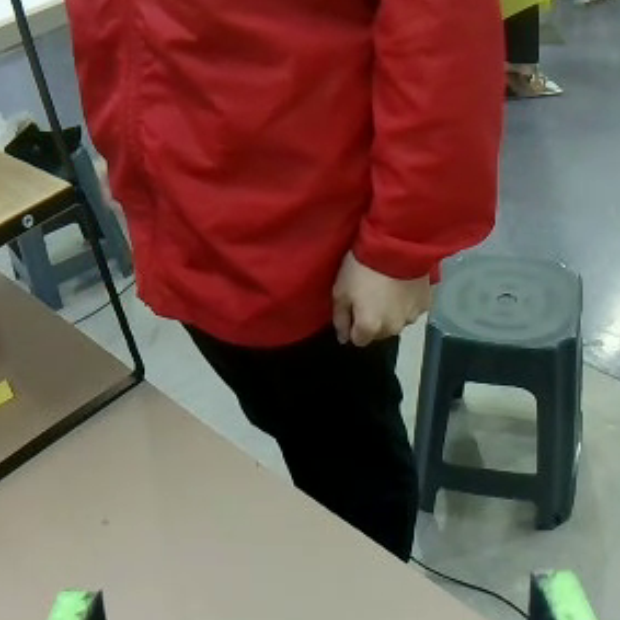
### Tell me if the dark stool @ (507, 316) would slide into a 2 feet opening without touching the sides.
yep

